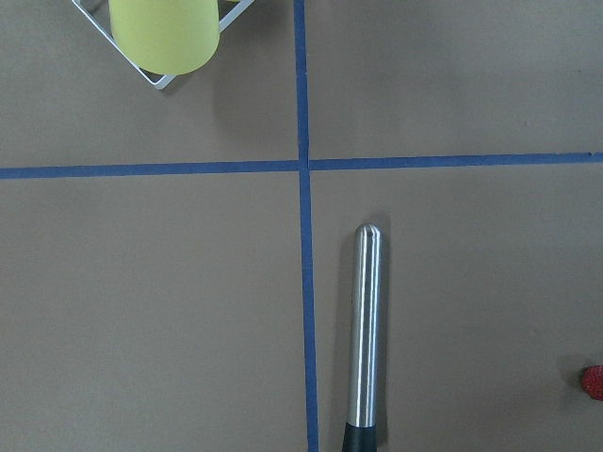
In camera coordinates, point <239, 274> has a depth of 0.394 metres.
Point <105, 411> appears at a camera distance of 0.390 metres.
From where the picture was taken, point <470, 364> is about 0.397 metres away.
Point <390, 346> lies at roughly 0.396 metres from the camera.
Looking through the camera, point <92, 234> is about 0.391 metres away.
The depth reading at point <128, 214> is 0.392 metres.
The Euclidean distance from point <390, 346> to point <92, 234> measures 0.285 metres.
